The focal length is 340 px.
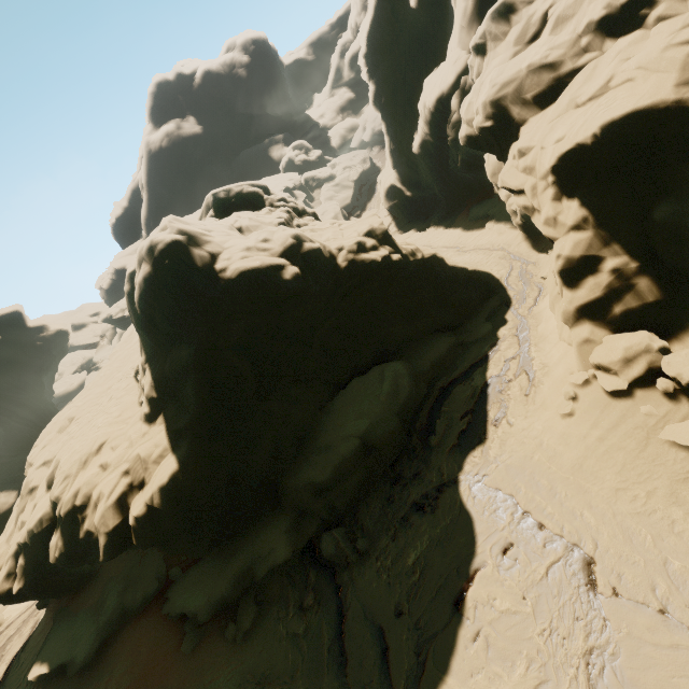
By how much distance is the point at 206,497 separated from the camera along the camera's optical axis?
11328 mm

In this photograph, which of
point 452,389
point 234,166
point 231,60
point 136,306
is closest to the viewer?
point 136,306

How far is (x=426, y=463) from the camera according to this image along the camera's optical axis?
12.5 metres

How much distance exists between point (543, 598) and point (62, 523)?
15.7 metres

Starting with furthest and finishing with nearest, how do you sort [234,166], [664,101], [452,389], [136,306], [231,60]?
[231,60], [234,166], [452,389], [136,306], [664,101]

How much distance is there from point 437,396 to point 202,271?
10334 mm

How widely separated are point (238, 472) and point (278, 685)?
19.4ft

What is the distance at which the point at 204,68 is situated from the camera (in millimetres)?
79125

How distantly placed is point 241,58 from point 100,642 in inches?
3988

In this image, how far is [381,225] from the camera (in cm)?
1625

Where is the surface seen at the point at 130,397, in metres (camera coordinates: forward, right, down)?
(15.37, -9.53, 2.38)

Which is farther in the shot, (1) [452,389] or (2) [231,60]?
(2) [231,60]

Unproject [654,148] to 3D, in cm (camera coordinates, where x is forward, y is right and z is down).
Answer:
(958, 861, -546)

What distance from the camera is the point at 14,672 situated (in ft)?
51.0

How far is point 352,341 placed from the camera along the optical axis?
17.3 m

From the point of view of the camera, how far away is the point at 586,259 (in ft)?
35.0

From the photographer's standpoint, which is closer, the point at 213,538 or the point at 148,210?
the point at 213,538

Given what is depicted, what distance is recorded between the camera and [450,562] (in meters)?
9.47

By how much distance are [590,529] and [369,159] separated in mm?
64940

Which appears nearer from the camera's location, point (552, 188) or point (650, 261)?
point (650, 261)

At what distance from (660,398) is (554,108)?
1004 centimetres

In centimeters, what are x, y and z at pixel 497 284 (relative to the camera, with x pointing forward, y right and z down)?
(2031, 905, -352)

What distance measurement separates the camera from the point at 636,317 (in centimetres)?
995
